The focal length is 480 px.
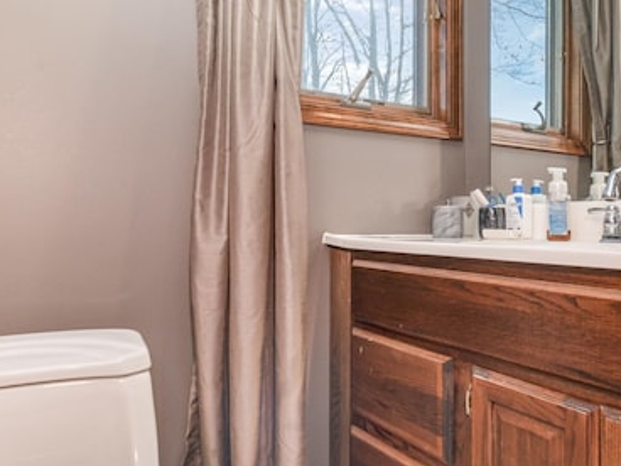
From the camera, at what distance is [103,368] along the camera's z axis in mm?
871

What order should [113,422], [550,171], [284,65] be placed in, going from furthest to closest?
[550,171] → [284,65] → [113,422]

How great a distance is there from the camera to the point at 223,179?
1173mm

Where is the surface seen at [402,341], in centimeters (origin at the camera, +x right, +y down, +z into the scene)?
(22, 27, 115)

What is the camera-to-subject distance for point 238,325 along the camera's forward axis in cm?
114

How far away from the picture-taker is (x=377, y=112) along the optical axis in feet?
5.07

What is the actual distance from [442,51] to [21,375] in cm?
155

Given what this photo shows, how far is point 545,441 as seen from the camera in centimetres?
82

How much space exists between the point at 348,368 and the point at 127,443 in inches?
25.7

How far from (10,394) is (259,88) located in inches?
33.1

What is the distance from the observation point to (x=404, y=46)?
5.48 ft

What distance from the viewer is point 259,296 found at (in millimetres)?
1152

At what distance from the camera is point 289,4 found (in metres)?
1.23

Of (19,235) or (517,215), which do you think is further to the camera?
(517,215)

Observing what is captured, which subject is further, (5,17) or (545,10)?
(545,10)

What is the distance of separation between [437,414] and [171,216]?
78 cm

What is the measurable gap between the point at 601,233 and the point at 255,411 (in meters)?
1.00

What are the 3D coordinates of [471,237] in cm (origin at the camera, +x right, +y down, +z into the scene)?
(51, 2, 156)

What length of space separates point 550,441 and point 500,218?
2.39 feet

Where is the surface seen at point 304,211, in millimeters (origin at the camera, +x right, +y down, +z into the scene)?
(-18, -51, 1222)

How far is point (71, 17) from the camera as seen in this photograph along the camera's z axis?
43.1 inches

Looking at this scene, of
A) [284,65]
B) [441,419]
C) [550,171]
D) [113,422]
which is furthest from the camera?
[550,171]
